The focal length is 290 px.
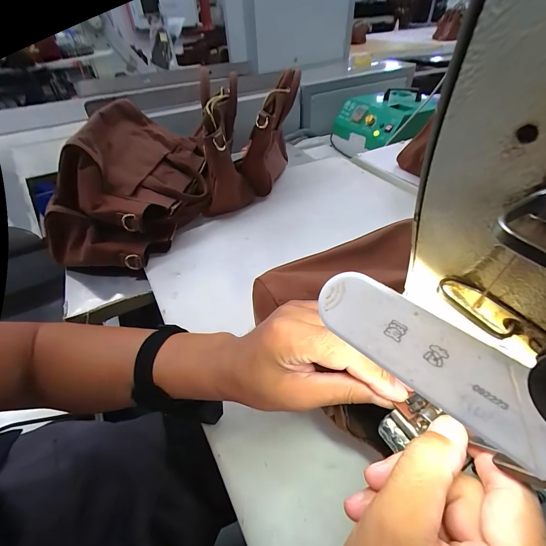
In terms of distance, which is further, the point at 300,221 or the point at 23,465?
the point at 300,221

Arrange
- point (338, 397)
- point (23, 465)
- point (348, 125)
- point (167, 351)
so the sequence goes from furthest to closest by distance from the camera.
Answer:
point (348, 125) → point (23, 465) → point (167, 351) → point (338, 397)

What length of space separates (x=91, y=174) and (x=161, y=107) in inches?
34.60

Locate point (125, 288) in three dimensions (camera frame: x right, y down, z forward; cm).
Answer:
(-25.7, 2.7, 50.3)

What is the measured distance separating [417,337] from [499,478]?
0.105 metres

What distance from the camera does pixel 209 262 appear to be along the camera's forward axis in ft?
1.694

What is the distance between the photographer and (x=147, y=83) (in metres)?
1.245

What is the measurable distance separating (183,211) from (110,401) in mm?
369

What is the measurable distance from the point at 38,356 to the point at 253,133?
19.45 inches

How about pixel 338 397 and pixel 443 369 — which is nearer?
pixel 443 369

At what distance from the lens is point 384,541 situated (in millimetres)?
123

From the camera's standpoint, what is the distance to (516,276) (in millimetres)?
75

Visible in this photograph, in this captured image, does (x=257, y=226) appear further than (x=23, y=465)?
Yes

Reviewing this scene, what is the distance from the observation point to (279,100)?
599 millimetres

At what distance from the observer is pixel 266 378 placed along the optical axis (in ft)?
0.653

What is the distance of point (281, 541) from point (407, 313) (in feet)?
0.890

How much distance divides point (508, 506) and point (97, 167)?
577mm

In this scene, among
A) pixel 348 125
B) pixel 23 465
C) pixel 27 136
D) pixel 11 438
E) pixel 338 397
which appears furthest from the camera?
pixel 348 125

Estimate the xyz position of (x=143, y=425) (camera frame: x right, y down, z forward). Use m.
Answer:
(-0.189, 0.223, 0.423)

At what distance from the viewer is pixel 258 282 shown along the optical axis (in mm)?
307

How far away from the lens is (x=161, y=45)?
161.3cm

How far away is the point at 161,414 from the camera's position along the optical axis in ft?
1.427

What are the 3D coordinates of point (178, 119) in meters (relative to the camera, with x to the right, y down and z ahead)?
(-0.376, -0.614, 1.161)
